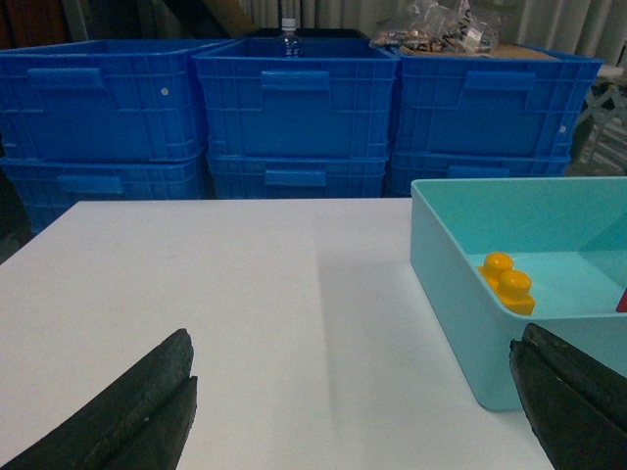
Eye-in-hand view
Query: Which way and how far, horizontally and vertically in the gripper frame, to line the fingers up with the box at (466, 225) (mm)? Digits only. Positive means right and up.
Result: [+165, -150]
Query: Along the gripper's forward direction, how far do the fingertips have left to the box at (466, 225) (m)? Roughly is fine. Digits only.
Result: 0.34
